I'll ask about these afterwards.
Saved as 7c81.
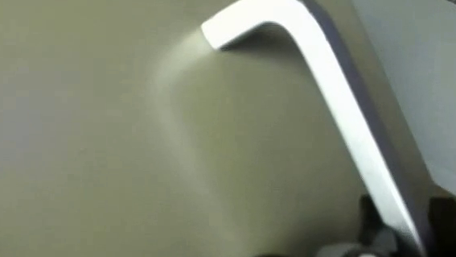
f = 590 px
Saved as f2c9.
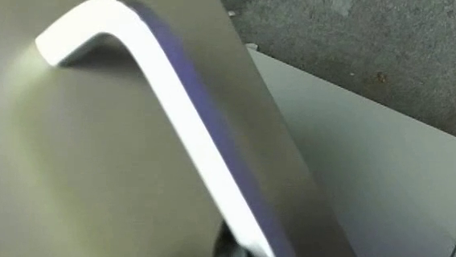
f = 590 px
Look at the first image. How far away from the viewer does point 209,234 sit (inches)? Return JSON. {"value_in": 6.0}
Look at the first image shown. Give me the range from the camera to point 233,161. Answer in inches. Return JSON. {"value_in": 6.5}
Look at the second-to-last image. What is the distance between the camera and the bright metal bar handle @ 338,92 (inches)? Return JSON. {"value_in": 6.1}
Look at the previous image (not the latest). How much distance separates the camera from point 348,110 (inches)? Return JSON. {"value_in": 6.1}
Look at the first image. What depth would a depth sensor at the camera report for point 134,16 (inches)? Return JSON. {"value_in": 6.5}
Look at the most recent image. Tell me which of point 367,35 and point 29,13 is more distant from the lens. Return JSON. {"value": "point 367,35"}
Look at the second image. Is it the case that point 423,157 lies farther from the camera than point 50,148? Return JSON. {"value": true}
